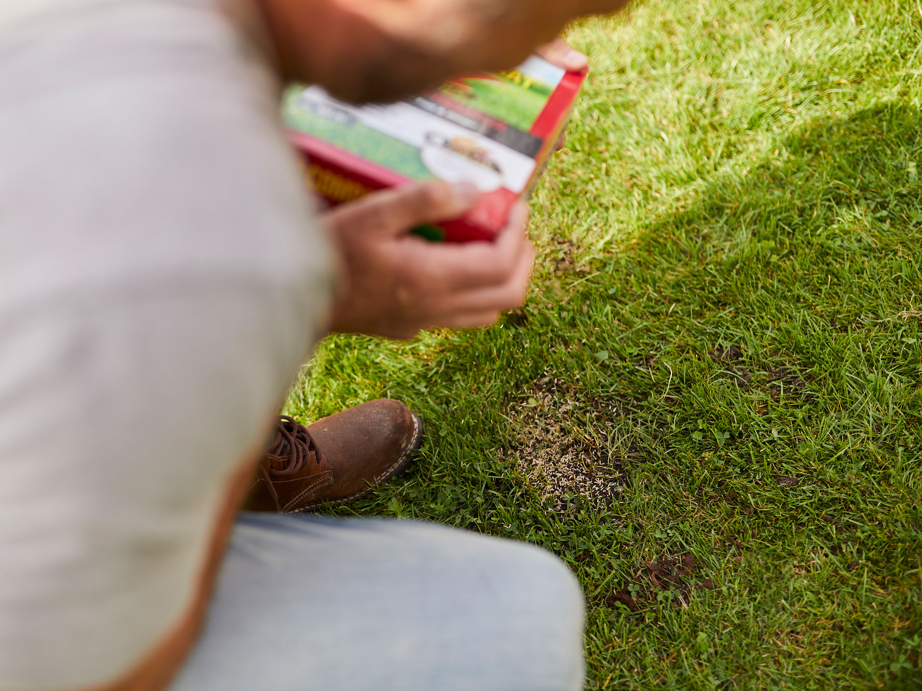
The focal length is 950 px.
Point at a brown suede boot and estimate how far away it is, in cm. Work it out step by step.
Pixel: (334, 457)
Edge pixels: (243, 503), (420, 422)
Span in the image = √((420 − 243)² + (503 − 422)²) = 195 px
Actual span ≈ 18.0 cm
Depth = focal length × actual span / span in the image = 950 × 18.0 / 195 = 87.7 cm
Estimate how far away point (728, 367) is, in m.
0.90
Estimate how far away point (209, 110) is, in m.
0.46
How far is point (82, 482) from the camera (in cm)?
44.7
